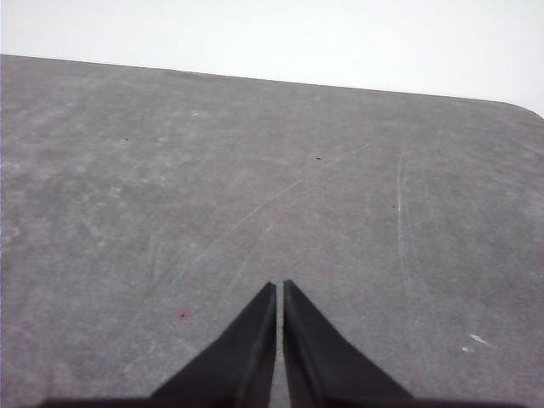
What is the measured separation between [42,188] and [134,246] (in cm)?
12.9

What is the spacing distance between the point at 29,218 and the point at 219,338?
0.302m

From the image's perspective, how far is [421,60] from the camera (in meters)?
0.656

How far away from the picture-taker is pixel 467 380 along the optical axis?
22.9cm

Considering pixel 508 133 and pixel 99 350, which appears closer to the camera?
pixel 99 350

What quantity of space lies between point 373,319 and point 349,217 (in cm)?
11.7

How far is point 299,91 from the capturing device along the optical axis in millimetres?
658

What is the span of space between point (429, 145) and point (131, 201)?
0.377 m

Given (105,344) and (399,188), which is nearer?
(105,344)

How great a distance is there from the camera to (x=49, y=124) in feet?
1.551

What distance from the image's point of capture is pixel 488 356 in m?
0.244

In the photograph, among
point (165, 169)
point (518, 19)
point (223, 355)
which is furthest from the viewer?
point (518, 19)

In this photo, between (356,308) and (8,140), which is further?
(8,140)

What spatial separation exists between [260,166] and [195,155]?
0.249 ft

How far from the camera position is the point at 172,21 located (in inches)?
25.50

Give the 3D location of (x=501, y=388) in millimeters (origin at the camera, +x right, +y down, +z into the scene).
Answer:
(131, 109, 226)

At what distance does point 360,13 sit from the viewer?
62.1 cm

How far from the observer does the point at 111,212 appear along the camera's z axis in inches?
13.23

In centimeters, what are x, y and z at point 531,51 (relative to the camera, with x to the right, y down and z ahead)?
(41.6, -25.0, 63.4)

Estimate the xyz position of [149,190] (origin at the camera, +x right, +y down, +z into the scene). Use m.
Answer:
(-0.125, -0.012, 0.370)

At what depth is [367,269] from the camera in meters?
0.302

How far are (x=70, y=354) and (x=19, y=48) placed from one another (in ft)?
2.254

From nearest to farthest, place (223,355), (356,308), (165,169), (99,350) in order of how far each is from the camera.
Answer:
(223,355) → (99,350) → (356,308) → (165,169)
